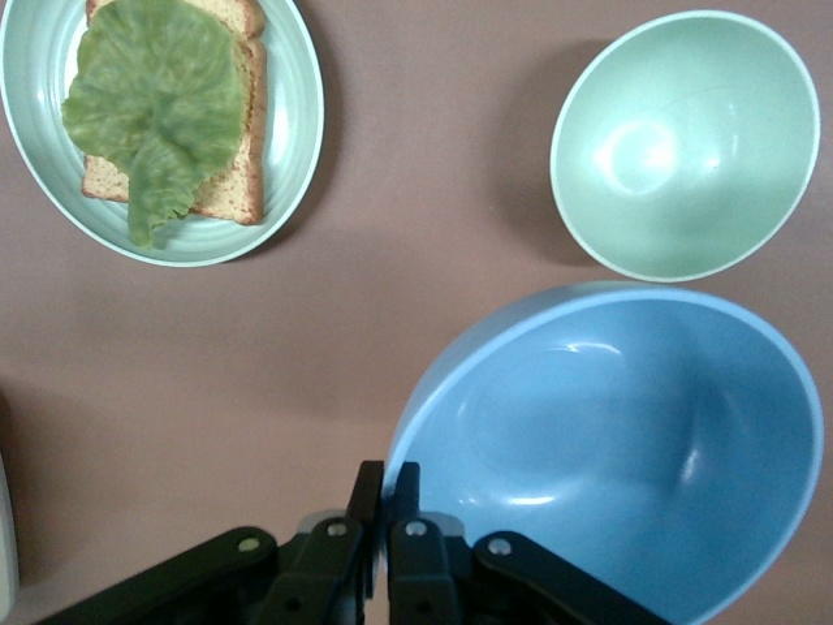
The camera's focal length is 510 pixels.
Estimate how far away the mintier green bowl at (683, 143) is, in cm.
27.3
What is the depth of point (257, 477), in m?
0.404
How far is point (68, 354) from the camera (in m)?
0.384
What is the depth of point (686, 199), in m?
0.308
